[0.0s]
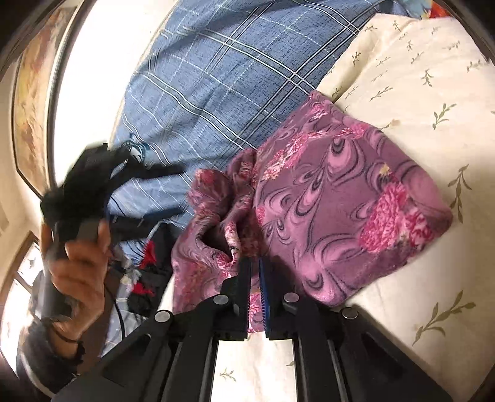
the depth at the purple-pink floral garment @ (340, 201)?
9 centimetres
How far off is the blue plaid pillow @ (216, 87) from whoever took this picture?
29 centimetres
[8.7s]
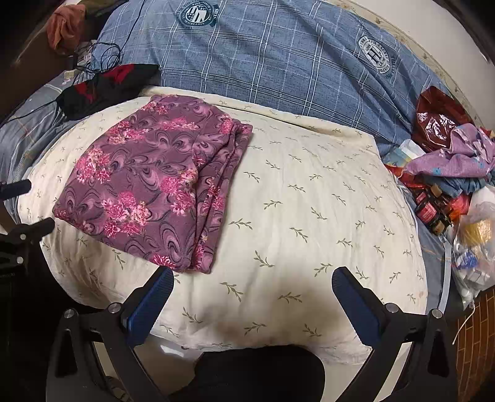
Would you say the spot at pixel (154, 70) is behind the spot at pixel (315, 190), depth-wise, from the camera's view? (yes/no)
yes
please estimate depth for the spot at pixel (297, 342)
16 centimetres
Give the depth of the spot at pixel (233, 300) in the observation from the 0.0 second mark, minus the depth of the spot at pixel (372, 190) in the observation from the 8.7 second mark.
-21 centimetres
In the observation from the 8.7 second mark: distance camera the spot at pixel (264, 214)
22 centimetres
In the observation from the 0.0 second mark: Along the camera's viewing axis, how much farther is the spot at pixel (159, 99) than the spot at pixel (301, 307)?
27 centimetres
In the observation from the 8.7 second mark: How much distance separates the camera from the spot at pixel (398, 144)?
44 centimetres
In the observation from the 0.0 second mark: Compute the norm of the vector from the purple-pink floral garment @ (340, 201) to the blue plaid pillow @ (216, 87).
31 centimetres
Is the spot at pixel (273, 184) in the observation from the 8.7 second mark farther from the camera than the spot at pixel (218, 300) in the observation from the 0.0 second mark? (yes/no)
yes
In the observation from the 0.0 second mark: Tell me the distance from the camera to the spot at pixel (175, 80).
31 centimetres
